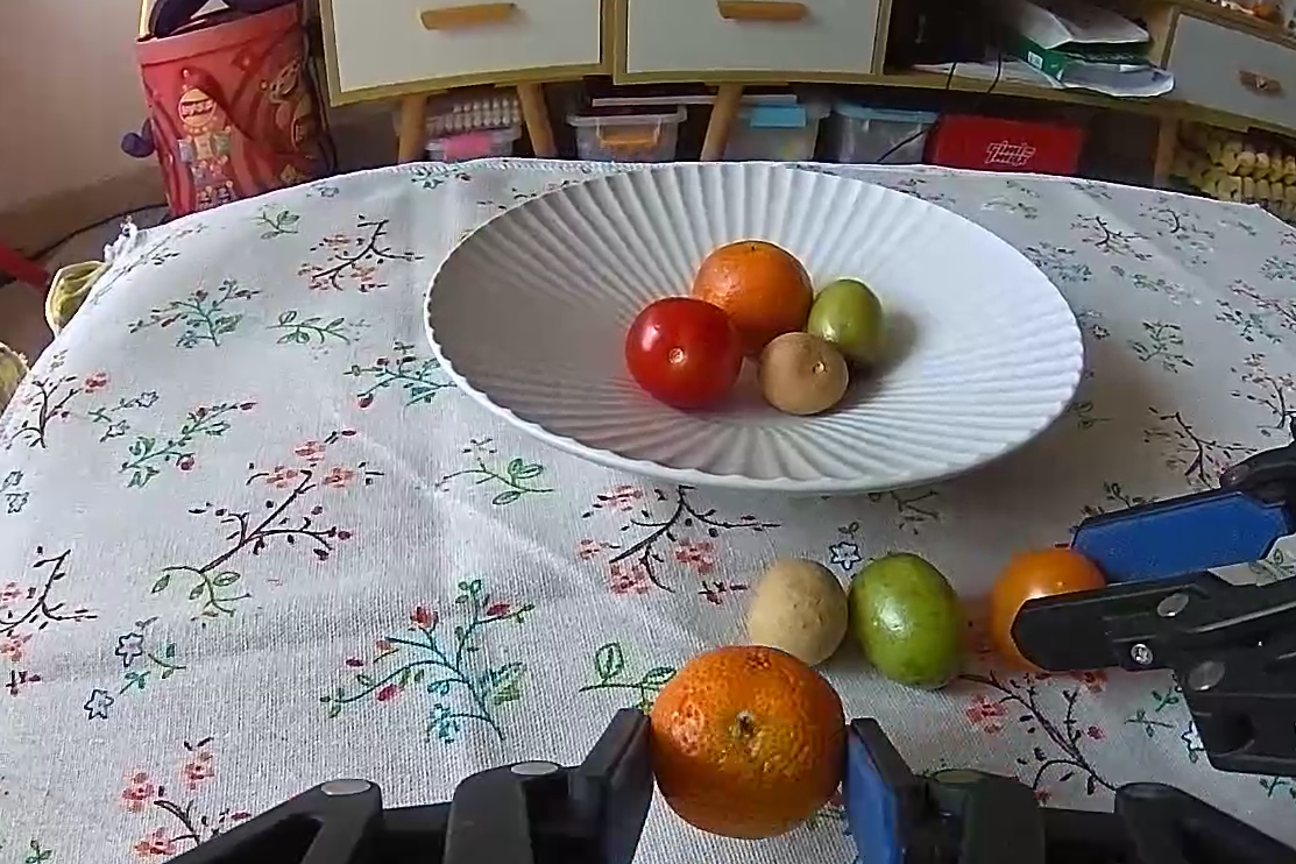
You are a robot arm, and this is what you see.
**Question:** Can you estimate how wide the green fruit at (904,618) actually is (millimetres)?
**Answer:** 27 millimetres

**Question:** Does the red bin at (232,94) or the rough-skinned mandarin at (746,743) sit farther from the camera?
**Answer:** the red bin

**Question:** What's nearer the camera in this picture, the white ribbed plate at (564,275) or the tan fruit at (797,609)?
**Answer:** the tan fruit

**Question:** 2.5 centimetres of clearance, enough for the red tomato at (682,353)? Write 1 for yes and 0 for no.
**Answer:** 0

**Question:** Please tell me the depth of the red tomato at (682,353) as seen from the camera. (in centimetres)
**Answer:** 25.6 centimetres

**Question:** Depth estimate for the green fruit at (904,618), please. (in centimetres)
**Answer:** 19.9 centimetres

